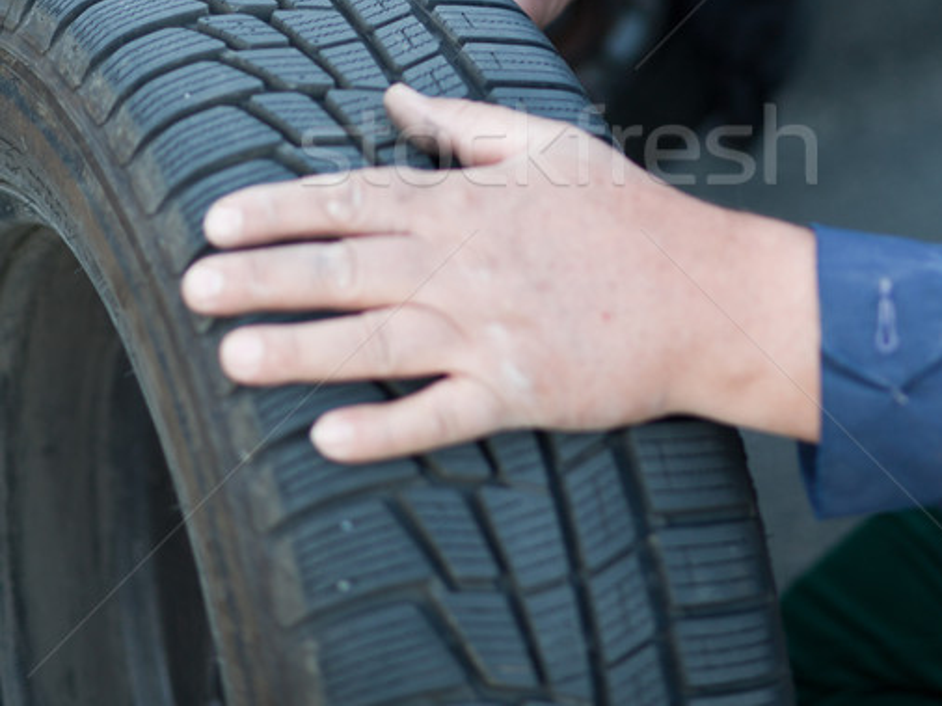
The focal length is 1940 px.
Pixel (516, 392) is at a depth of 59.8 cm.
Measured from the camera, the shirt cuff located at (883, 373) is 60.5 cm away.
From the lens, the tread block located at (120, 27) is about 68.8 cm away.
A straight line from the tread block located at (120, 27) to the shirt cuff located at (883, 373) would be 29.3 cm long.
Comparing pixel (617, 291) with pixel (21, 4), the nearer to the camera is pixel (617, 291).
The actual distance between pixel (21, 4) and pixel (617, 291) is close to 26.8 cm.
